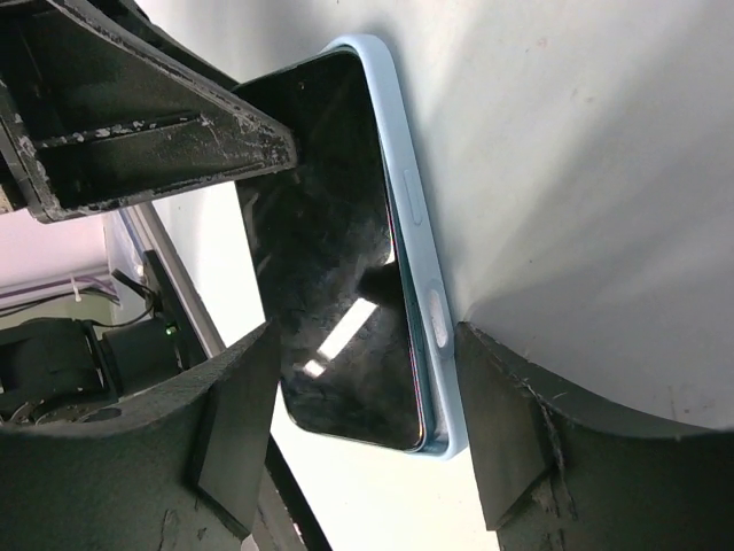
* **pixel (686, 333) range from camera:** 10 centimetres
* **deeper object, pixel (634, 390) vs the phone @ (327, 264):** the phone @ (327, 264)
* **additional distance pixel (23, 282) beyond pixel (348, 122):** 51 centimetres
